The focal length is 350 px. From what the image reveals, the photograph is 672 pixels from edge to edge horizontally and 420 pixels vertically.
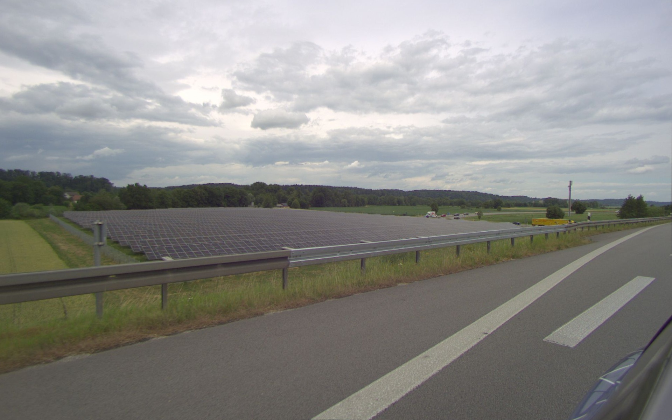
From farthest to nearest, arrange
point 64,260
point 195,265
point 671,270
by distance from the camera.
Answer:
point 64,260 → point 195,265 → point 671,270

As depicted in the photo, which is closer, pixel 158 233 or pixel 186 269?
pixel 186 269

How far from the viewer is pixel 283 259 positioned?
60.3m

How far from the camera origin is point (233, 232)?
7774 centimetres

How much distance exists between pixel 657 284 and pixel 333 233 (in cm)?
6751

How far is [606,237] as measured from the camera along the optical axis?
17.7 meters

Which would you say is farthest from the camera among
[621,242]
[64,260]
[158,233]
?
[158,233]

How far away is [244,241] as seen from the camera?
2361 inches

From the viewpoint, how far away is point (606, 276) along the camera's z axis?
7.58m

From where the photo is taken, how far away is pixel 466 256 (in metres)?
9.66

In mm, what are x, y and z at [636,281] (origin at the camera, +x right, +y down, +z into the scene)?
(6173, 1479, 7035)

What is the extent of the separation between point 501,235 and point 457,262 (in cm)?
337

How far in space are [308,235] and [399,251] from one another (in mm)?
62151

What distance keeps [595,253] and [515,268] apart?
16.5 ft

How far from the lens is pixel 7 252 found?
5788 cm

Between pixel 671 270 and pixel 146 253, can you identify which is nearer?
pixel 671 270

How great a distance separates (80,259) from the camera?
5659cm

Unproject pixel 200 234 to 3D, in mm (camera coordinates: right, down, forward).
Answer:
(-27408, 5723, 72838)

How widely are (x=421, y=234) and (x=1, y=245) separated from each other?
86.2 metres

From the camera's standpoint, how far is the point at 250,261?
5843 centimetres

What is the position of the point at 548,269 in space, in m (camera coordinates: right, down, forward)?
(5.21, 1.47, 8.33)

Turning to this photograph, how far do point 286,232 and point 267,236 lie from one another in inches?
208

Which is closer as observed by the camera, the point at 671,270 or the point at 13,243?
the point at 671,270
